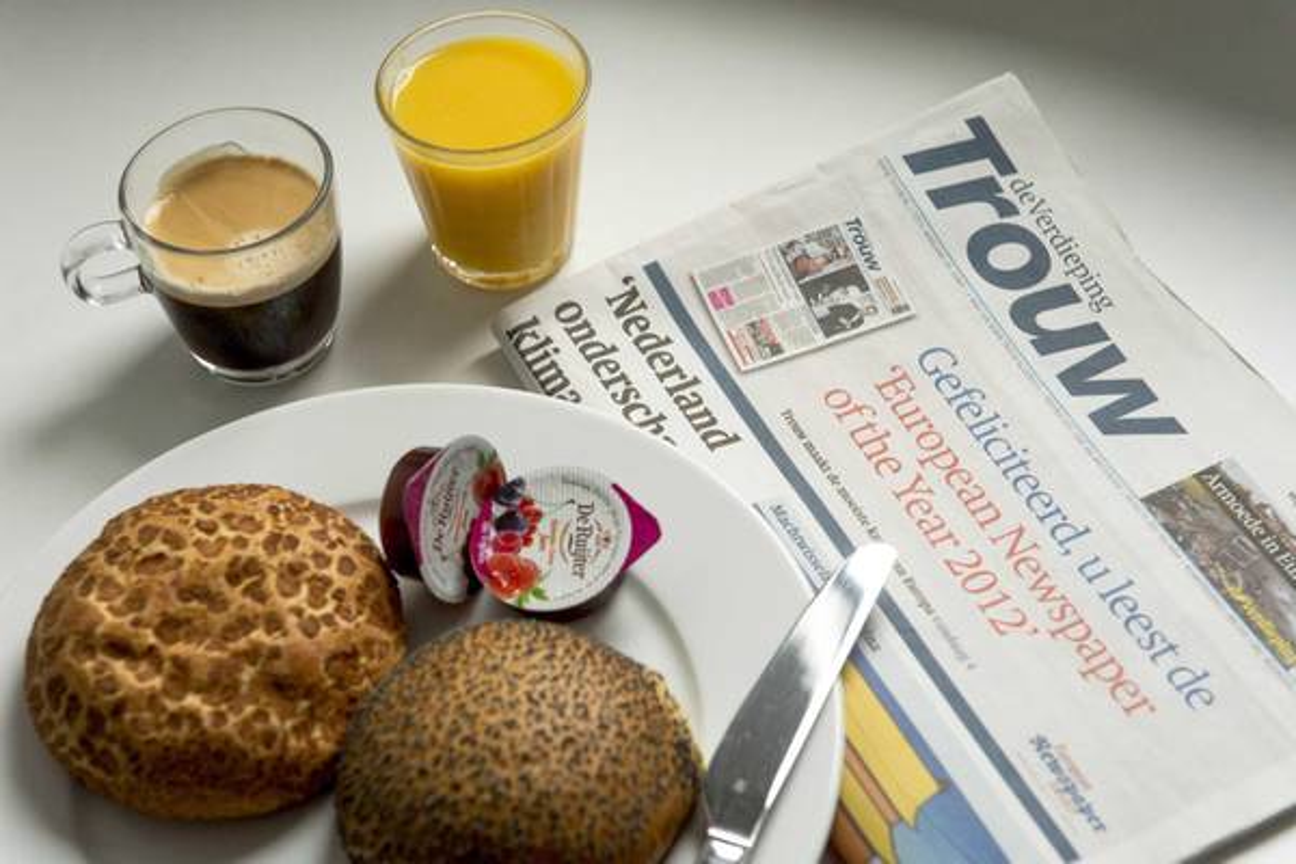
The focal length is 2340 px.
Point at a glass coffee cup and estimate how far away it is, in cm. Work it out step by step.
Pixel: (225, 243)
Endpoints: (150, 139), (312, 363)
Size in pixels = sqrt((312 - 150)^2 + (363 - 139)^2) = 276 px
True size: about 8.5 cm
Distance from the camera = focal length * true size / size in pixels = 2340 * 8.5 / 276 = 72.1 cm
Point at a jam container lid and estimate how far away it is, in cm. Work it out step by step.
Pixel: (558, 541)
Endpoints: (469, 560), (655, 521)
Size in pixels = sqrt((655 - 469)^2 + (560 - 521)^2) = 190 px
True size: about 5.4 cm
Distance from the camera = focal length * true size / size in pixels = 2340 * 5.4 / 190 = 66.5 cm
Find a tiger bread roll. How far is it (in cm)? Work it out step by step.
Pixel: (212, 651)
Endpoints: (39, 737), (381, 560)
Size in pixels = sqrt((381 - 39)^2 + (737 - 560)^2) = 385 px
True size: about 10.2 cm
Distance from the camera = focal length * true size / size in pixels = 2340 * 10.2 / 385 = 62.0 cm
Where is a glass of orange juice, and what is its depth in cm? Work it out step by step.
Pixel: (491, 141)
Endpoints: (471, 14), (510, 288)
Size in pixels = sqrt((510 - 471)^2 + (288 - 14)^2) = 277 px
True size: about 8.9 cm
Distance from the camera = focal length * true size / size in pixels = 2340 * 8.9 / 277 = 75.2 cm
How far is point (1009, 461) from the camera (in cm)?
71.4
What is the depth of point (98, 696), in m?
0.609
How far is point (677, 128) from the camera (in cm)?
80.2
